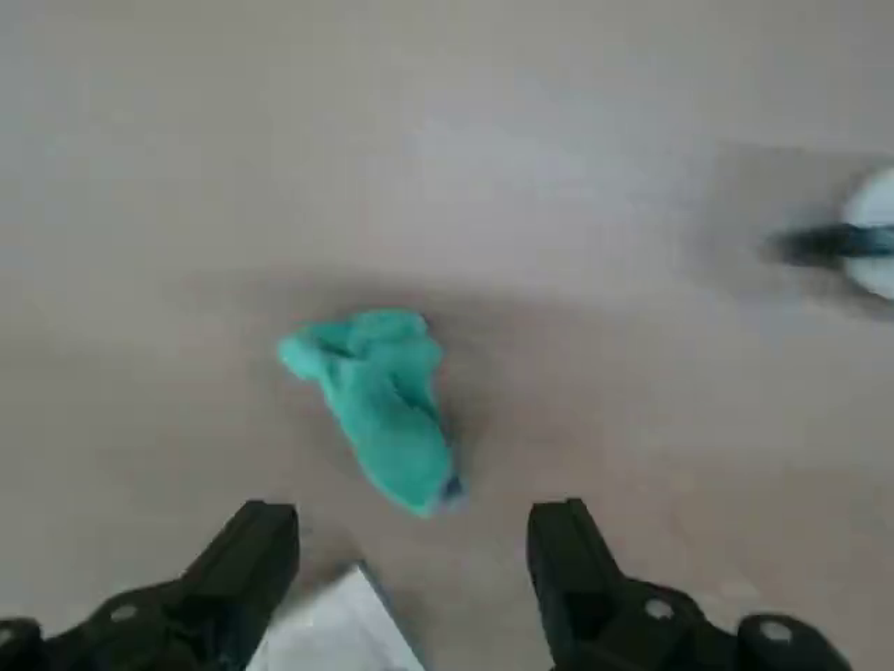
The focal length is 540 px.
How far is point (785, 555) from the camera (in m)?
0.386
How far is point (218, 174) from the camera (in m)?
0.347
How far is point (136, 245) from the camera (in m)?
0.359
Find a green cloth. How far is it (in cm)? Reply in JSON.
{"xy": [373, 362], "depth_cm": 32.6}
